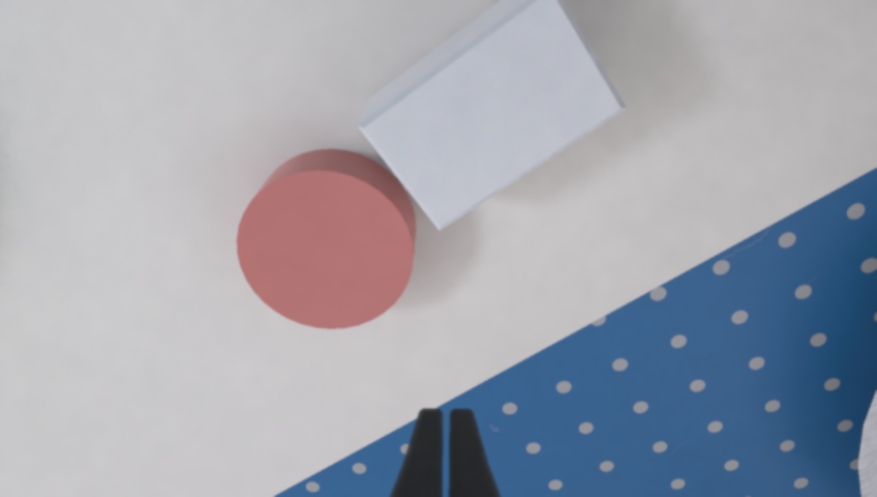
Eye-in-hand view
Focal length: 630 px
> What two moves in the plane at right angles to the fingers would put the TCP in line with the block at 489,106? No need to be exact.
The end effector points straight at the block at 489,106 after shifting 10 millimeters right and 54 millimeters up.
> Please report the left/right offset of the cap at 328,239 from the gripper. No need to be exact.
Seen from the wrist camera, the cap at 328,239 is offset from the fingertips by 35 millimeters left.
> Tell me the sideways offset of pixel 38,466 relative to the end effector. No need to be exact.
Seen from the wrist camera, pixel 38,466 is offset from the fingertips by 163 millimeters left.
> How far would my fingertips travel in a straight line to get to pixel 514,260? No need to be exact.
Pixel 514,260 lies roughly 115 millimeters from the fingertips.
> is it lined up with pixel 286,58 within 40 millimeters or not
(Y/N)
N
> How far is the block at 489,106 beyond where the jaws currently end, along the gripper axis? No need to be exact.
To be level with the block at 489,106, the gripper must still advance 67 millimeters.
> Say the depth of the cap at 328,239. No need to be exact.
Seen from the camera, the cap at 328,239 lies at a depth of 185 millimeters.
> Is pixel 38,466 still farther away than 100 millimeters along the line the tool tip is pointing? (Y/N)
Y
